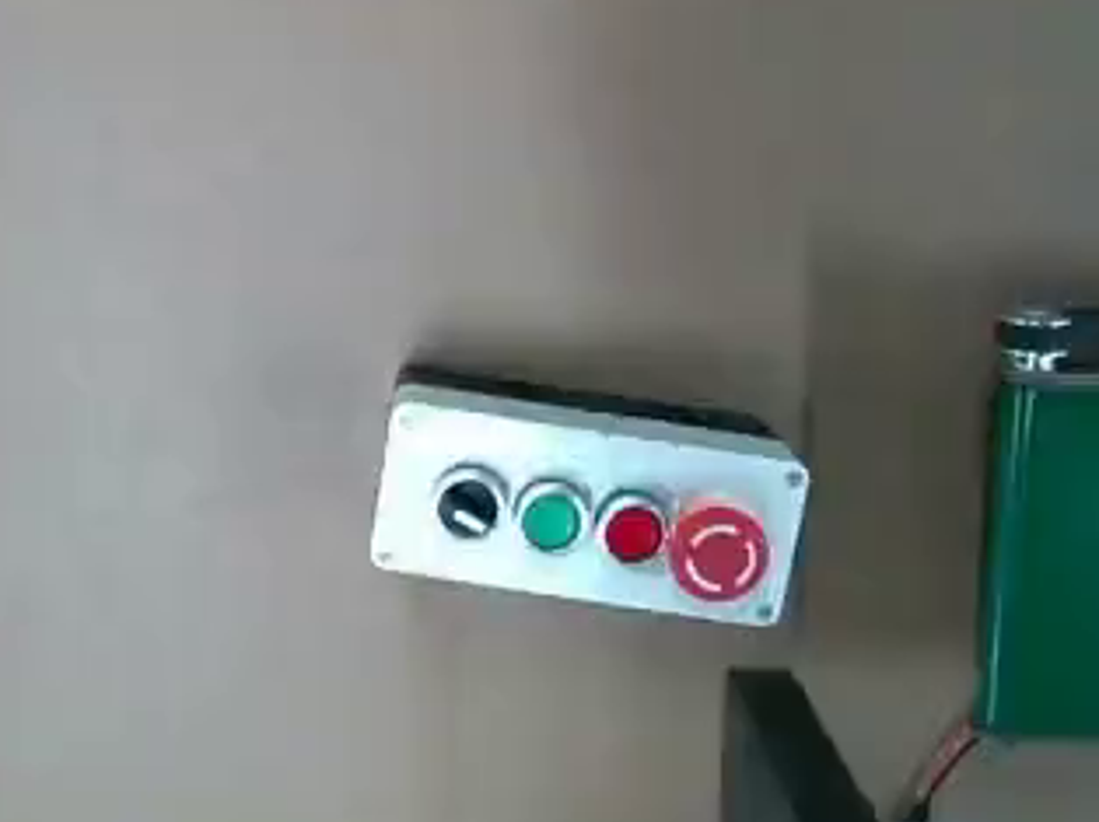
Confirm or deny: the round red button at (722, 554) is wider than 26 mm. yes
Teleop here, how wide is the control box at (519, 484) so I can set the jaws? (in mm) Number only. 83
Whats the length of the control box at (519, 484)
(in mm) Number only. 170
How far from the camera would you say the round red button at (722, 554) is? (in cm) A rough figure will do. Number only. 53
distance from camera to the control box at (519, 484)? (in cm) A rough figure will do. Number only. 55
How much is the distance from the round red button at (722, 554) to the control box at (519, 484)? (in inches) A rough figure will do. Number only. 3
